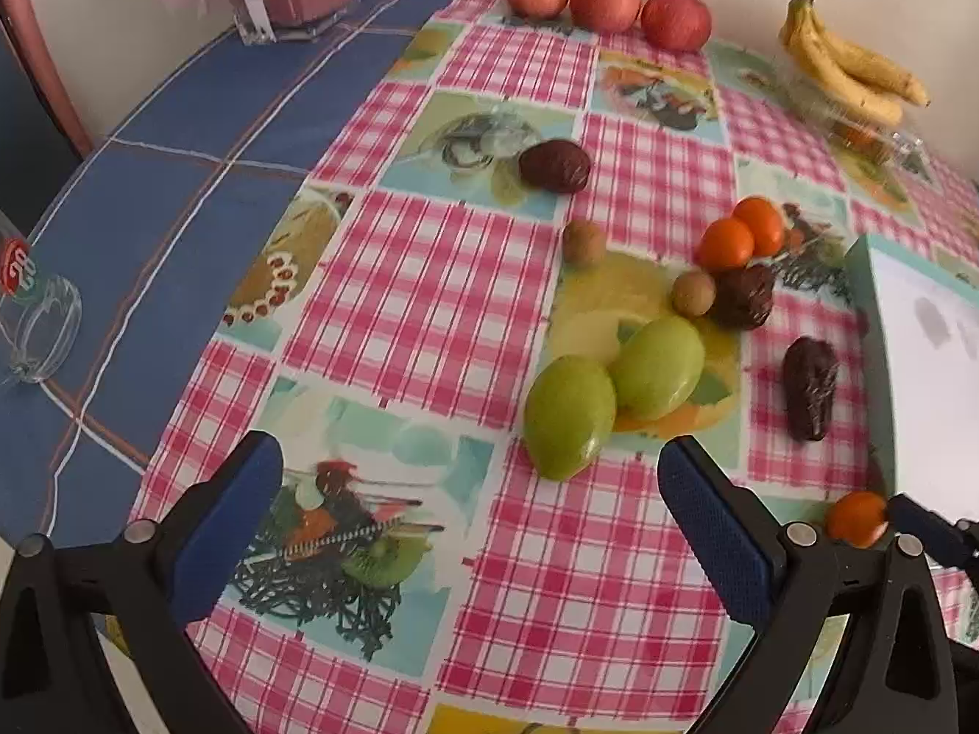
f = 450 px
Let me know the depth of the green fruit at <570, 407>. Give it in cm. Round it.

17

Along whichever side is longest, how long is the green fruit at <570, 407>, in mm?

53

